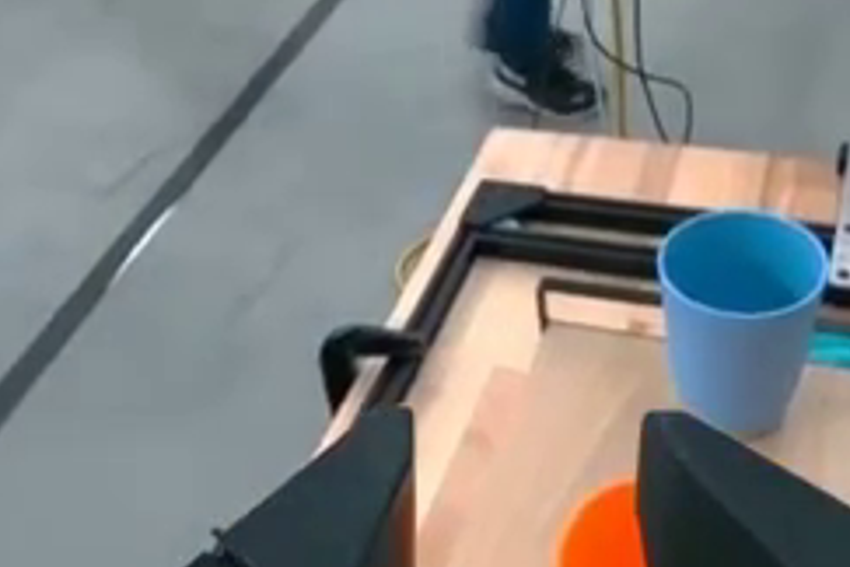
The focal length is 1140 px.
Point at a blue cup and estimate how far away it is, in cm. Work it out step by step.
Location: (739, 253)
Edges: (666, 306), (814, 336)
Size in the image = √((814 - 666)² + (336 - 306)²) = 151 px
Real size ≈ 7.0 cm
Depth = focal length · real size / size in the image = 1140 · 7.0 / 151 = 52.8 cm
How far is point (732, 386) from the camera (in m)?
0.550
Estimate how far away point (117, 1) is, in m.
3.407
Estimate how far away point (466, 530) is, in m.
0.568
